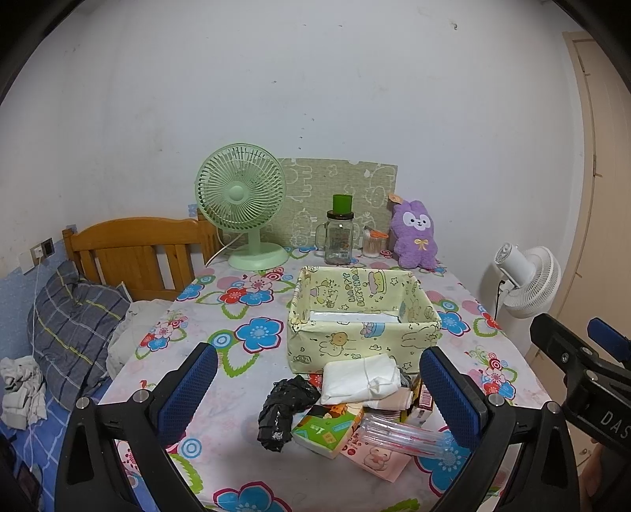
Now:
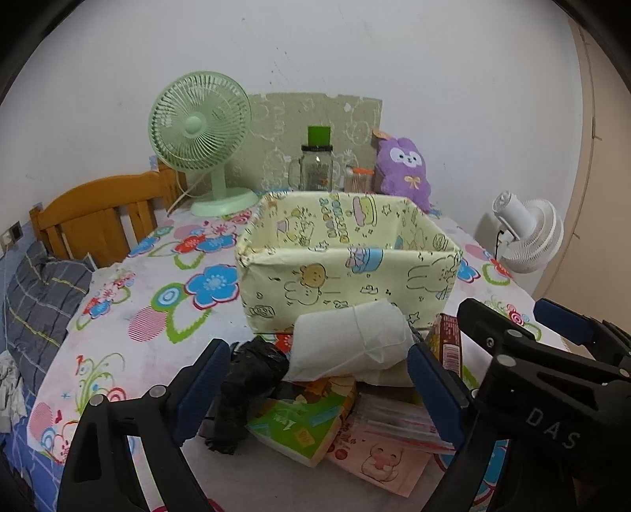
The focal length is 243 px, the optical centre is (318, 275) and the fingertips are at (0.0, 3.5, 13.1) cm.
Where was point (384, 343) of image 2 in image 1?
[381, 383]
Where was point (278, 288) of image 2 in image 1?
[315, 345]
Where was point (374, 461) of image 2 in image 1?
[372, 457]
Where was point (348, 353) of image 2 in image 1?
[358, 388]
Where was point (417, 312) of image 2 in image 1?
[409, 362]
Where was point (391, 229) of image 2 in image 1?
[397, 295]
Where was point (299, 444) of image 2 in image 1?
[326, 442]
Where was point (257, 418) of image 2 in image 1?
[298, 427]
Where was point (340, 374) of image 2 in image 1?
[353, 401]
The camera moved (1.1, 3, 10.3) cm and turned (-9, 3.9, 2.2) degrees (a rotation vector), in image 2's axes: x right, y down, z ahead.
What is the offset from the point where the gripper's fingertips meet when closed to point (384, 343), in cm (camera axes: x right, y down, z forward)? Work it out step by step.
Match in image 1: (381, 383)
Lens distortion: too large to triangulate
Estimated depth ≈ 15.7 cm
Right of the camera ≈ 4.5 cm
Down from the camera ≈ 4.7 cm
Offset = (right, down, depth) − fingertips = (4.5, 4.7, 15.7) − (0.0, 3.5, 13.1) = (4.5, 1.2, 2.6) cm
Between the fingers? no
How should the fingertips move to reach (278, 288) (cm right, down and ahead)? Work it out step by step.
Match in image 1: (315, 345)
Lens distortion: small
Without the rotation = (315, 345) rotated by (9, -3.9, -2.2) degrees = (301, 306)
Disparity in x = 301 − 278 = 23 px
Pixels from centre = 301 − 318 = -17 px
Depth = (focal length × move right − pixels from centre × move ahead) / disparity = (243 × 1.1 − (-17) × 10.3) / 23 = (267.3 − (-175.1)) / 23 = 442.4 / 23 = 19.2 cm
Right of the camera = (x − centre x) × depth / focal length = (278 − 318) × 19.2 / 243 = -3.2 cm
Down from the camera = (y − centre y) × depth / focal length = (288 − 275) × 19.2 / 243 = 1.0 cm
Offset = (right, down, depth) − fingertips = (-3.2, 1.0, 19.2) − (0.0, 3.5, 13.1) = (-3.2, -2.5, 6.1) cm
Between the fingers? no
